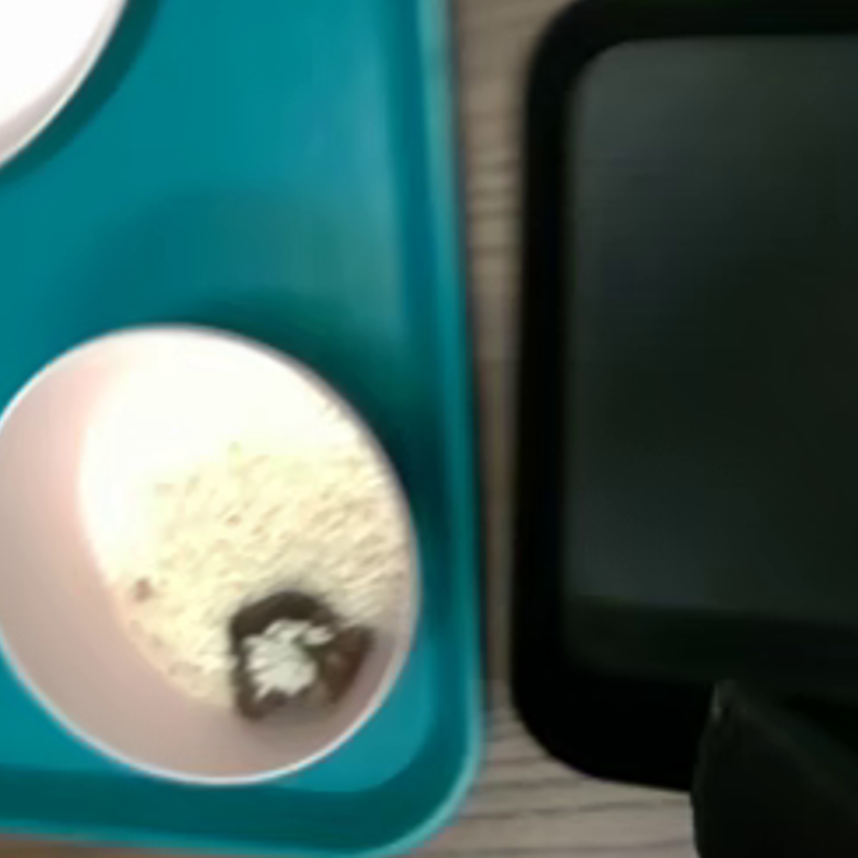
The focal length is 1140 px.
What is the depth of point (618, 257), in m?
0.290
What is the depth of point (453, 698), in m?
0.315
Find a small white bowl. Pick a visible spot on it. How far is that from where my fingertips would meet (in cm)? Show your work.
Where the fingertips would meet: pixel (285, 742), depth: about 9.5 cm
Small white bowl: pixel (162, 379), depth: about 30.2 cm
Ahead = object depth - fingertip depth = 30.2 - 9.5 = 20.7 cm
Right of the fingertips: about -3.3 cm
Down from the fingertips: about -2.0 cm
Total distance = sqrt(ahead^2 + right^2 + down^2) = sqrt(20.7^2 + (-3.3)^2 + (-2.0)^2) = 21.1 cm
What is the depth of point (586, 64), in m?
0.285
